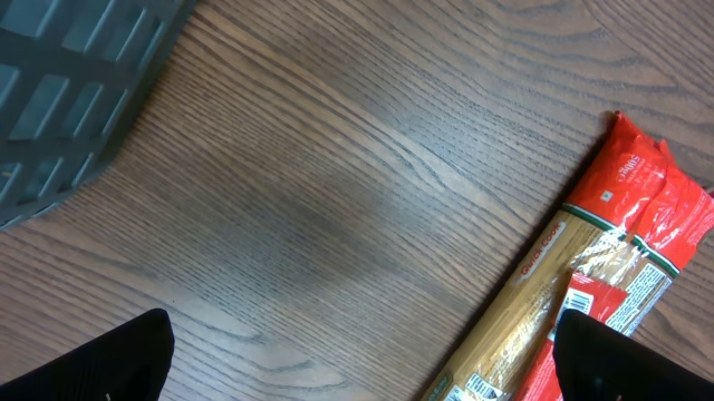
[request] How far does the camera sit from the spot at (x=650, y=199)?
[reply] 20.9 cm
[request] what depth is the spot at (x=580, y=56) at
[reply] 22.6 cm
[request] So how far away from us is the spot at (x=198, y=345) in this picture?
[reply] 24.6 cm
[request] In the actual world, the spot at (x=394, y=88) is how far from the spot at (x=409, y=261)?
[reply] 11.2 cm
